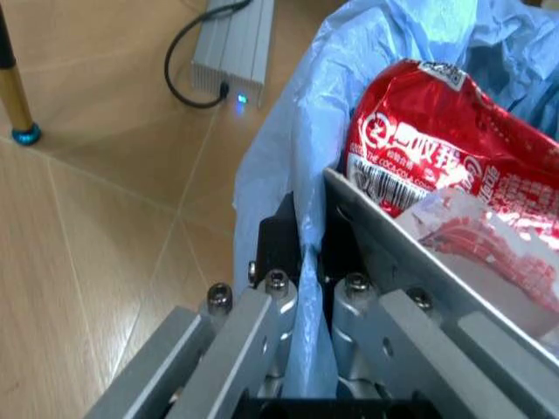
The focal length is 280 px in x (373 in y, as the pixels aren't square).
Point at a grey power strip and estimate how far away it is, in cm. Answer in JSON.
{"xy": [233, 41], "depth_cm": 53.8}
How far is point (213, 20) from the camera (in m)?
0.549
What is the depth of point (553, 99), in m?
0.137
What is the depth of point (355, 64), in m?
0.107
